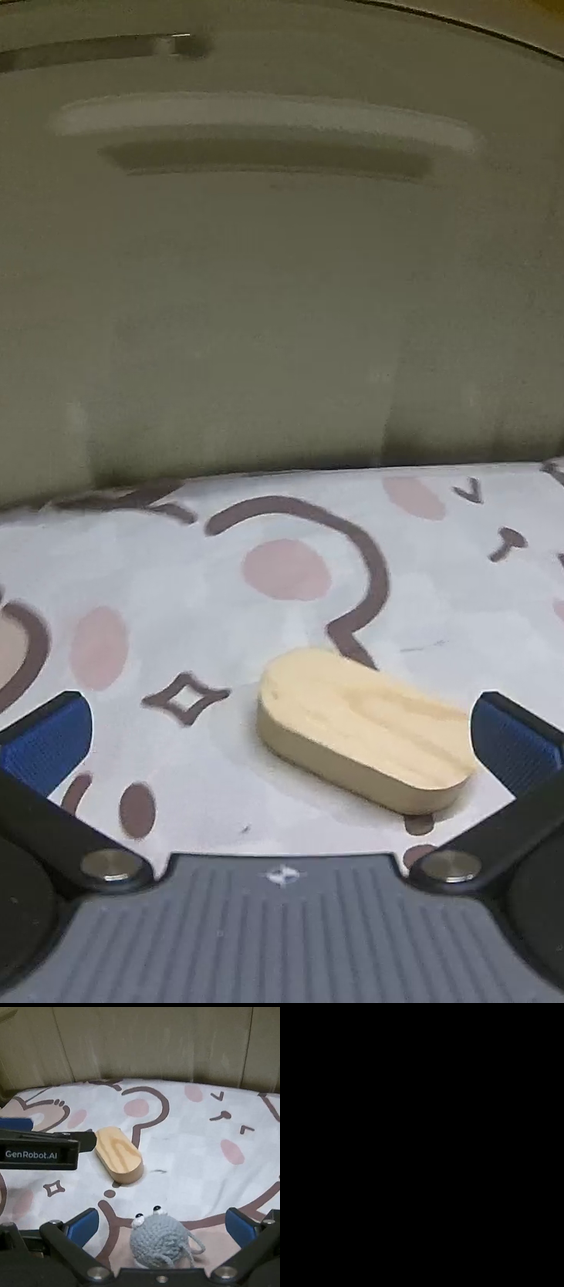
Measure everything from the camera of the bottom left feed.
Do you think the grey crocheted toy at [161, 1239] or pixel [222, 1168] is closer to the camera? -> The grey crocheted toy at [161, 1239].
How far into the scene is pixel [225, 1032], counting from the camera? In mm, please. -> 300 millimeters.
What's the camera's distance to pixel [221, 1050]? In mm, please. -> 328 millimeters.
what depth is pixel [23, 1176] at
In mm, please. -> 299 millimeters.
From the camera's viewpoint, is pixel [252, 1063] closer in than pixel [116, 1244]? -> No.
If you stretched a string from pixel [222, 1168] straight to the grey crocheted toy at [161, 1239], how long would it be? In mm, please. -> 143 millimeters.
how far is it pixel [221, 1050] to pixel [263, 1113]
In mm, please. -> 130 millimeters.
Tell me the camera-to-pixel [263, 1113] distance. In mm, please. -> 319 millimeters.
